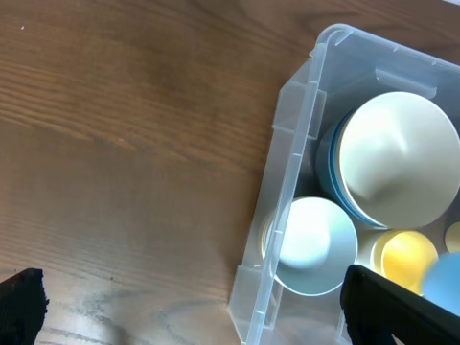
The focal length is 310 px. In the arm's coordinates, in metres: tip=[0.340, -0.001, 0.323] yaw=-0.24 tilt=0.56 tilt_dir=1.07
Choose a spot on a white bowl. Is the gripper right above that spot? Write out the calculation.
White bowl: at (399, 149)
Where the gripper would land: (144, 217)
Gap right in the picture: about 0.337 m
Gap up in the picture: about 0.095 m
Picture right, in the arm's axes = (cos(yaw), sin(yaw)) = (cos(-0.24), sin(-0.24)) = (0.971, -0.238)
Picture up, in the arm's axes = (-sin(yaw), cos(yaw)) = (0.238, 0.971)
Move = gap right * picture right + gap up * picture up = 0.337 * (0.971, -0.238) + 0.095 * (0.238, 0.971) = (0.350, 0.012) m
Goal = tip + move = (0.340, -0.001) + (0.350, 0.012) = (0.690, 0.011) m
Length of the move = sqrt(0.350^2 + 0.012^2) = 0.350 m
Lined up (within 0.02 m)? 0.350 >= 0.02, so no
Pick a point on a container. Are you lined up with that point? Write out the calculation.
Container: at (360, 66)
Where the gripper would land: (144, 217)
Gap right in the picture: about 0.261 m
Gap up in the picture: about 0.194 m
Picture right, in the arm's axes = (cos(yaw), sin(yaw)) = (cos(-0.24), sin(-0.24)) = (0.971, -0.238)
Picture up, in the arm's axes = (-sin(yaw), cos(yaw)) = (0.238, 0.971)
Move = gap right * picture right + gap up * picture up = 0.261 * (0.971, -0.238) + 0.194 * (0.238, 0.971) = (0.300, 0.126) m
Goal = tip + move = (0.340, -0.001) + (0.300, 0.126) = (0.640, 0.125) m
Length of the move = sqrt(0.300^2 + 0.126^2) = 0.325 m
Lined up (within 0.02 m)? 0.325 >= 0.02, so no
